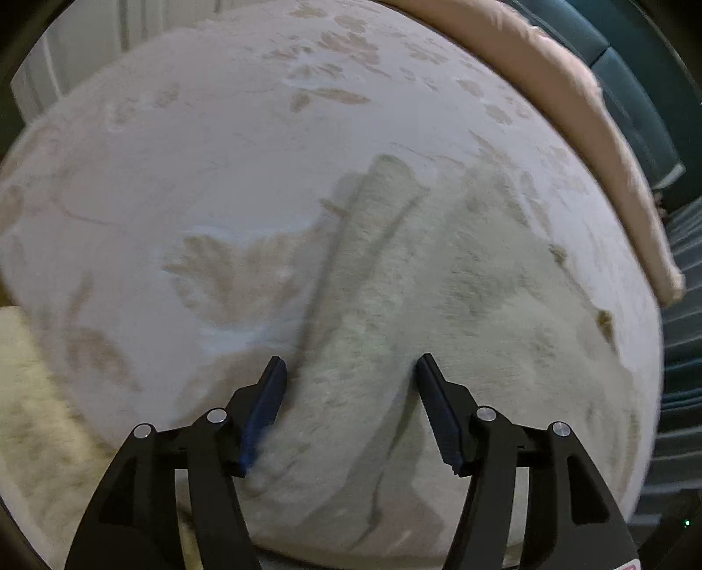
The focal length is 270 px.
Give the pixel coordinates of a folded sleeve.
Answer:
[376,206]

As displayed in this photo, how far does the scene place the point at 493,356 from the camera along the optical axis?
0.140m

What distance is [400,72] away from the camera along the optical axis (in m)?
0.245

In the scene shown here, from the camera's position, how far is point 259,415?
79 mm

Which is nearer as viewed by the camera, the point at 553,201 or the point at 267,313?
the point at 267,313

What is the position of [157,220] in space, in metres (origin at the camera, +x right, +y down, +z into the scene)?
(-0.106, -0.039, 0.116)

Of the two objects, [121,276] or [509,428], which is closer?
[509,428]

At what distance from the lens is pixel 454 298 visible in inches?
5.71

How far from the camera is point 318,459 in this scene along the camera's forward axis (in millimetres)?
103

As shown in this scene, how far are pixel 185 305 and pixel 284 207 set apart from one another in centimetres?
7.6

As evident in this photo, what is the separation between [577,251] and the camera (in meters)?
0.275

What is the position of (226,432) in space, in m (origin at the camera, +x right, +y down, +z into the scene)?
(-0.038, 0.042, 0.067)

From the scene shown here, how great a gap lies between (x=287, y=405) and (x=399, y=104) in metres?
0.268

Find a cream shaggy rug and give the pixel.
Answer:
(31,395)

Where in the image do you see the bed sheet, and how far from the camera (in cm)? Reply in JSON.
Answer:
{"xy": [220, 176], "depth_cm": 13.5}

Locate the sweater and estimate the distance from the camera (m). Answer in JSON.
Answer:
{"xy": [439, 308], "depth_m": 0.141}

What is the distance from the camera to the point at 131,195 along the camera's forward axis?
0.368ft

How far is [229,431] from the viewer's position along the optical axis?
68mm

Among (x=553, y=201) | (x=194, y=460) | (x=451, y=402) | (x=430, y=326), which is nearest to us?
(x=194, y=460)

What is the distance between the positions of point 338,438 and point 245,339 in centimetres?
6.2

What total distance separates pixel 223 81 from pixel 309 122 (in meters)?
0.093
